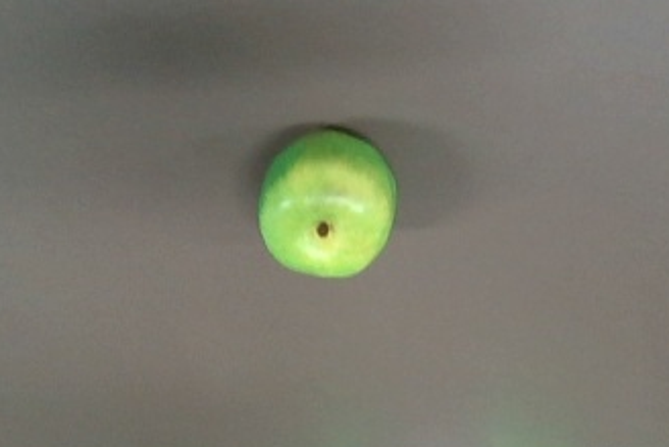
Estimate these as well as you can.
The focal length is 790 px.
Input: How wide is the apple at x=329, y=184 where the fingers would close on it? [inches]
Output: approximately 2.9in
